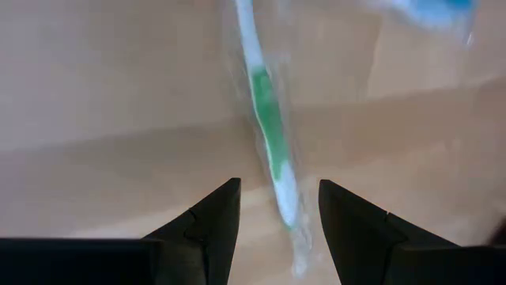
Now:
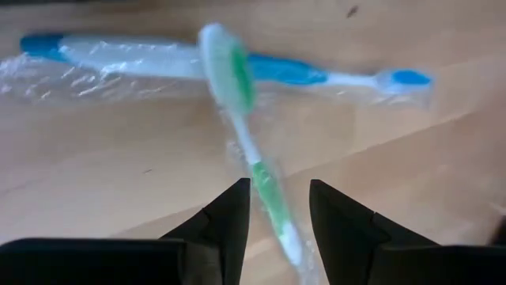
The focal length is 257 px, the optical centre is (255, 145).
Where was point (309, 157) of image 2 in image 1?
[319, 89]
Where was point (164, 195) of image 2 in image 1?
[142, 97]
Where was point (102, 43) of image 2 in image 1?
out of view
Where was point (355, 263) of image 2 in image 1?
on the gripper
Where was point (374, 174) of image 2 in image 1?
[387, 131]
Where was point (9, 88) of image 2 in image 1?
out of view
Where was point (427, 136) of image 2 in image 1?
[449, 96]
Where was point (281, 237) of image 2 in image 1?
[276, 186]
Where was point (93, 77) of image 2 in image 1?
out of view
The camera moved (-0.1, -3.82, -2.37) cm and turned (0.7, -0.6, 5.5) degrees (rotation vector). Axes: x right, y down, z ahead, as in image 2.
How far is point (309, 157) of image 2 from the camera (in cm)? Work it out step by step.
Same point in image 1: (319, 89)
Lens distortion: small
Without the rotation = (319, 89) rotated by (-0.7, 0.6, -5.5) degrees = (316, 86)
Disparity in y = 86 - 157 = -71 px
Pixels from centre = 86 - 145 = -59 px
Depth = (focal length * move down - pixels from centre * move ahead) / disparity = (257 * (-3.82) - (-59) * (-2.37)) / (-71) = (-981.74 - 139.83) / (-71) = -1121.57 / (-71) = 15.8 cm
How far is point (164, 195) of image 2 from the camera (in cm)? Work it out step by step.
Same point in image 1: (142, 97)
Lens distortion: small
Without the rotation = (142, 97) rotated by (-0.7, 0.6, -5.5) degrees = (142, 111)
Disparity in y = 111 - 195 = -84 px
Pixels from centre = 111 - 145 = -34 px
Depth = (focal length * move down - pixels from centre * move ahead) / disparity = (257 * (-3.82) - (-34) * (-2.37)) / (-84) = (-981.74 - 80.58) / (-84) = -1062.32 / (-84) = 12.6 cm
